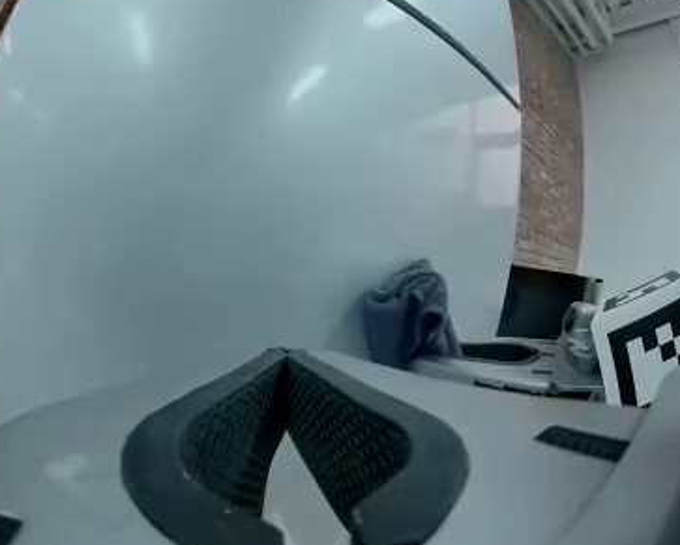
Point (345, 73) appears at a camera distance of 17.1 cm.
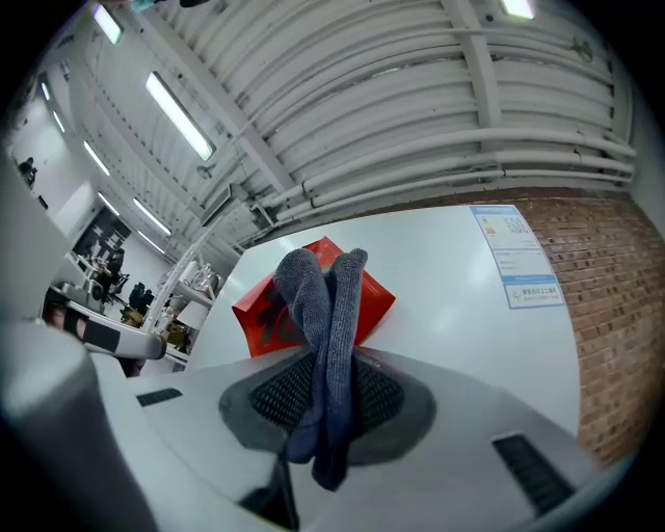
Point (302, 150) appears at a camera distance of 128.8 cm.
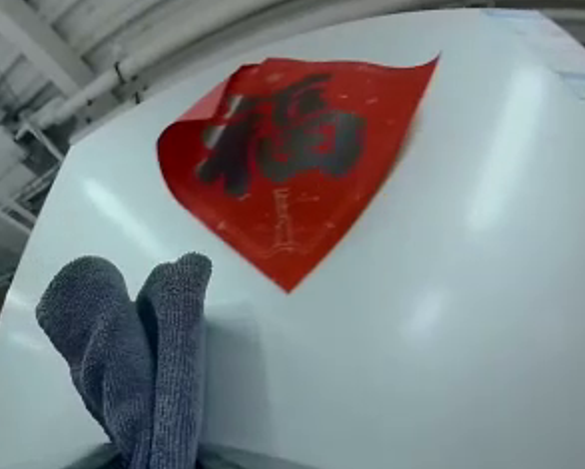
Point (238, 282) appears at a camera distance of 14.0 cm.
